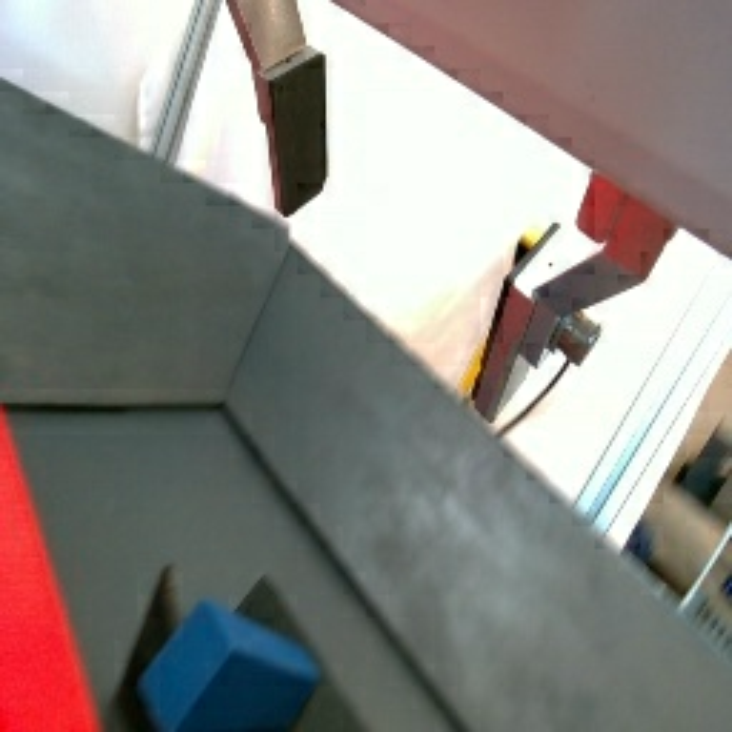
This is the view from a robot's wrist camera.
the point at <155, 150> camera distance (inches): 37
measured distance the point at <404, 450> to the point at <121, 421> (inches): 11
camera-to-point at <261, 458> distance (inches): 20
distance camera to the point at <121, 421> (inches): 17
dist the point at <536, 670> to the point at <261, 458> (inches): 12
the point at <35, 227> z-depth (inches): 15
